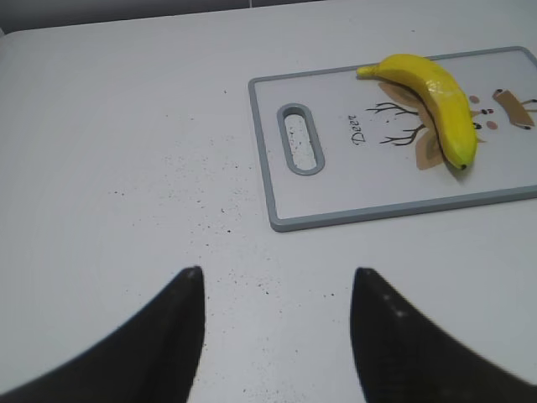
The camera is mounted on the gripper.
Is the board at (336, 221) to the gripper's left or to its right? right
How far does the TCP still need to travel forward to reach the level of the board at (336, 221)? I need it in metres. 0.255
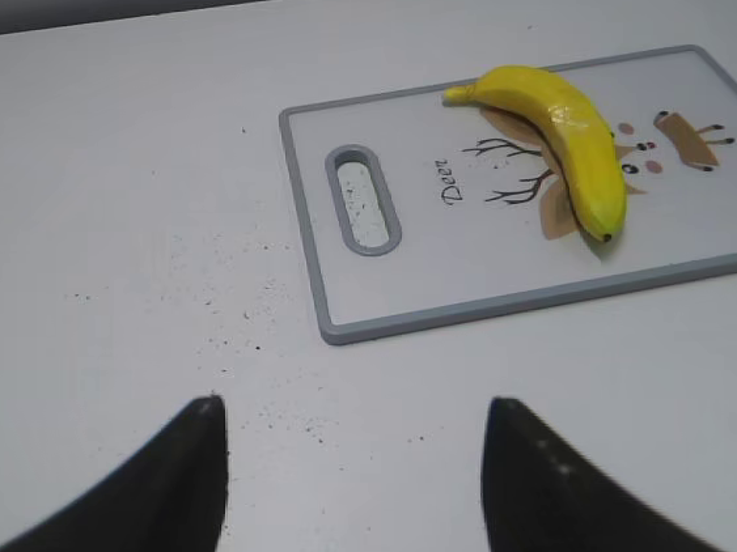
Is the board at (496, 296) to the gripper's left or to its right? right
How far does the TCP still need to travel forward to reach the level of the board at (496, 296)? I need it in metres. 0.272
